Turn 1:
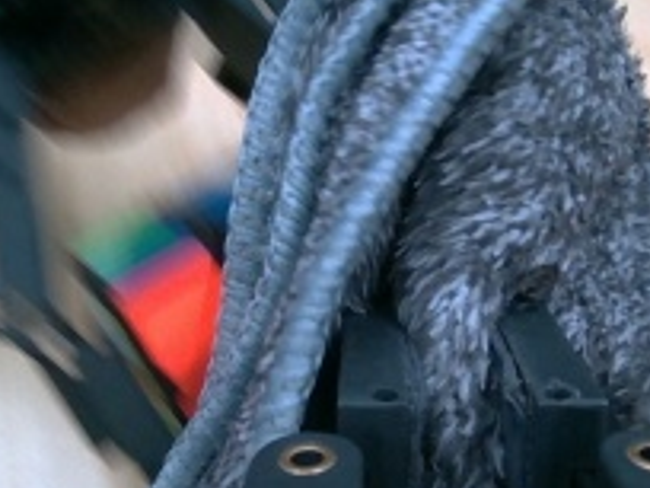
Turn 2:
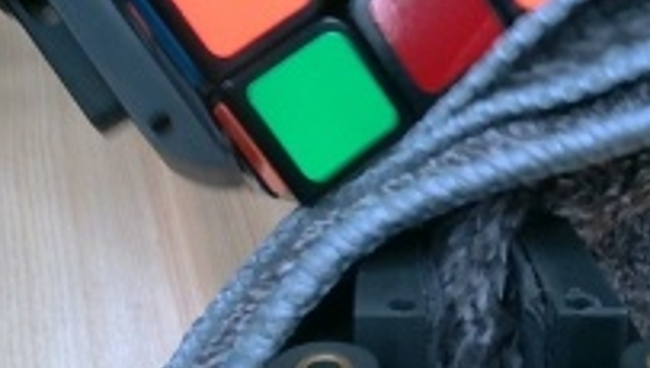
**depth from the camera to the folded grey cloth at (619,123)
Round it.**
0.08 m.

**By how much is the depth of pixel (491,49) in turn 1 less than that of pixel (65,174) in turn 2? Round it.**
0.16 m.

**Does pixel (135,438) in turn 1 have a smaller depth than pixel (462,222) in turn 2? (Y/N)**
N.

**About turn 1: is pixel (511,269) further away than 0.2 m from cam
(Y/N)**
N.

